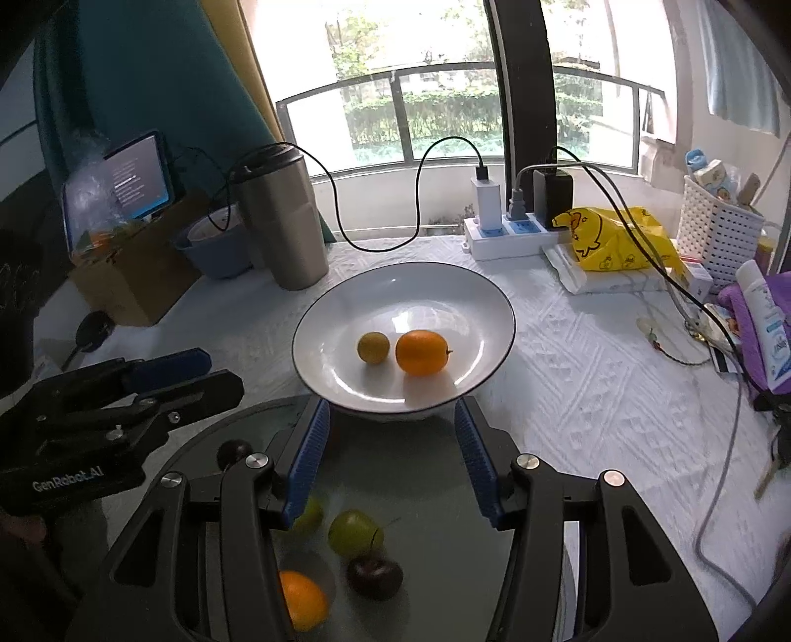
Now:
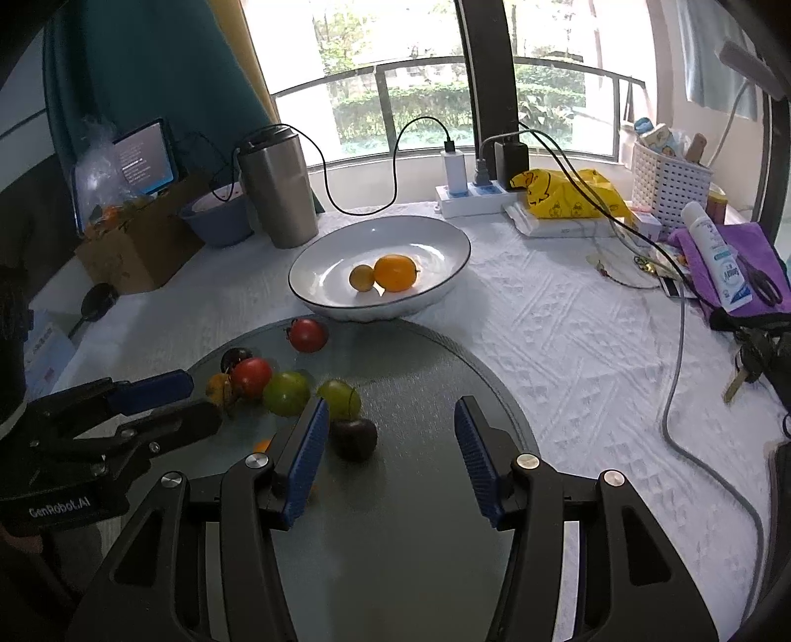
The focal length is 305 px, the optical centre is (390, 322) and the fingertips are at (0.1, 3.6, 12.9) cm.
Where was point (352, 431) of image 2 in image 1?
[375, 578]
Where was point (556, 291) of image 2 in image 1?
[607, 373]
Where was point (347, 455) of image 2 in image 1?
[367, 594]
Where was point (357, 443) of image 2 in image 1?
[380, 591]
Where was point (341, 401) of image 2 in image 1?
[361, 540]
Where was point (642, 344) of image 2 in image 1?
[691, 441]
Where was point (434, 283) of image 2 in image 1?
[472, 378]
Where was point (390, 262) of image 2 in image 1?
[415, 342]
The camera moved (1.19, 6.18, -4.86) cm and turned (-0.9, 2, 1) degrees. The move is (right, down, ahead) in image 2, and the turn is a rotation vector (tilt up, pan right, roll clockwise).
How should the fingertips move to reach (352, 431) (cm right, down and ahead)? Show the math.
Match in image 1: (375, 578)
Lens distortion: too large to triangulate
Depth ≈ 15.6 cm
Right of the camera ≈ -2.1 cm
Down from the camera ≈ 5.9 cm
From the fingertips = (right, down, depth) - fingertips = (-2.1, 5.9, 15.6) - (0.1, 3.6, 12.9) = (-2.2, 2.3, 2.7) cm
Would the fingertips close on that exact spot? no
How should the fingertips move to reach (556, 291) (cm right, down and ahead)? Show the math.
Match in image 1: (607, 373)
Lens distortion: too large to triangulate
Depth ≈ 24.6 cm
Right of the camera ≈ 15.1 cm
Down from the camera ≈ -2.9 cm
From the fingertips = (right, down, depth) - fingertips = (15.1, -2.9, 24.6) - (0.1, 3.6, 12.9) = (15.0, -6.5, 11.7) cm
Would the fingertips close on that exact spot? no
